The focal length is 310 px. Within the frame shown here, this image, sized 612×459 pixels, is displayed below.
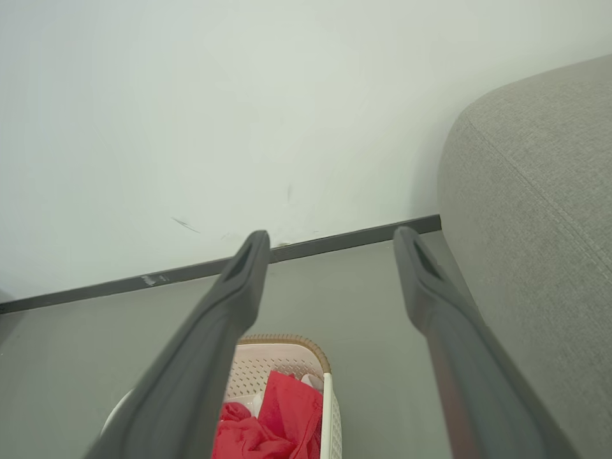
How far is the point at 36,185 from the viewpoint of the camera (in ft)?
2.162

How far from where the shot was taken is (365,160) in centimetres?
58.2

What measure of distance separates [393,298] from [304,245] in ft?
0.779

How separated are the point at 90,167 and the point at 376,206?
0.582 meters

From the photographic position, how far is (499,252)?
0.306 metres

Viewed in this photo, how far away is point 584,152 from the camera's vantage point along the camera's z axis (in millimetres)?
249

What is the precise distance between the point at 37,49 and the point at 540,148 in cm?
70.3

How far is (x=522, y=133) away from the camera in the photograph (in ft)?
1.003

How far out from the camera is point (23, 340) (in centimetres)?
85.9

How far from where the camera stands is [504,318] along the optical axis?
31.5 centimetres

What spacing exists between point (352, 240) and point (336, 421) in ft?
1.353

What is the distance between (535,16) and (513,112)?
0.676ft

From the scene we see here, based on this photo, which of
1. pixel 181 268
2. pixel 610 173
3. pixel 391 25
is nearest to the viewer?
pixel 610 173

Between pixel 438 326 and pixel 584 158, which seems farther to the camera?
pixel 584 158

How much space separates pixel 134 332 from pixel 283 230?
437mm

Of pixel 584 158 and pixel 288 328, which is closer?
pixel 584 158

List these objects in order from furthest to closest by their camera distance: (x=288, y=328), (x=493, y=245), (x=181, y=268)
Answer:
(x=181, y=268), (x=288, y=328), (x=493, y=245)

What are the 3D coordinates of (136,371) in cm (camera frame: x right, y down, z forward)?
(-35.4, 29.7, 65.7)

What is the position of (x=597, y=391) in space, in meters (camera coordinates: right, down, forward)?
(0.193, 0.108, 0.194)

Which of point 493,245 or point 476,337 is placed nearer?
point 476,337

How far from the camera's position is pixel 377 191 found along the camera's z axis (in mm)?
627

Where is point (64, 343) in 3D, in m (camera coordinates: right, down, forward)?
(-0.618, 0.292, 0.799)

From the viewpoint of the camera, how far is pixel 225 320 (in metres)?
0.077
